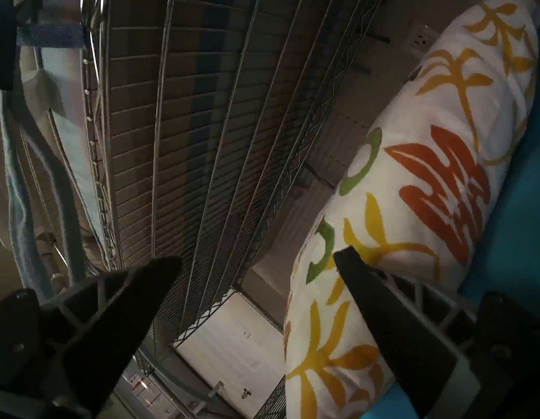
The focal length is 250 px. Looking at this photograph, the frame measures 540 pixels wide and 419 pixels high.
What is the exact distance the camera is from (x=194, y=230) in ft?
1.340

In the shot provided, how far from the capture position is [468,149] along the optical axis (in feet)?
0.418

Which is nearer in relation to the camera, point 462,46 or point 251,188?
point 462,46

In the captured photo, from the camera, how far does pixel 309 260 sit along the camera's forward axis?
176 mm

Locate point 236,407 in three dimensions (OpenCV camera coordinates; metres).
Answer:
(-0.286, 1.790, 2.117)

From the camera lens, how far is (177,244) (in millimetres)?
393

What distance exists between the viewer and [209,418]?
1902mm

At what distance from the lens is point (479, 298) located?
0.132 metres

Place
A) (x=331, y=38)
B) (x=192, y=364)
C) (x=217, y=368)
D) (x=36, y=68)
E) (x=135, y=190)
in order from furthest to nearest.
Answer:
(x=192, y=364), (x=217, y=368), (x=331, y=38), (x=135, y=190), (x=36, y=68)

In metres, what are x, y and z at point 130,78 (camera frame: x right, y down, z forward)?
(-0.099, -0.092, 0.159)

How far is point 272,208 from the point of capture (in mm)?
703

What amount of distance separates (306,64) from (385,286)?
1.179ft

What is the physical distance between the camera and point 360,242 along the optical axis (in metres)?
0.139

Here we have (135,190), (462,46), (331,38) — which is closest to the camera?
(462,46)

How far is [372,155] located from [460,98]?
61mm

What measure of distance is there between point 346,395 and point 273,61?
32.1 centimetres

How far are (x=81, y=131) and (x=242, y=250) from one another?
1.969 feet

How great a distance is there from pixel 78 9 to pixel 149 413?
8.639 feet

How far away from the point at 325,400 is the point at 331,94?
0.518 meters

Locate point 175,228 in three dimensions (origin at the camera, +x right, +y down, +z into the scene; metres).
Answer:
(-0.135, 0.028, 0.354)

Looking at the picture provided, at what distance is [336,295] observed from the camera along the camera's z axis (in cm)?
13.6

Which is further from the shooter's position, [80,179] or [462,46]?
[80,179]

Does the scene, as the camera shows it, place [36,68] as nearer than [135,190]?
Yes
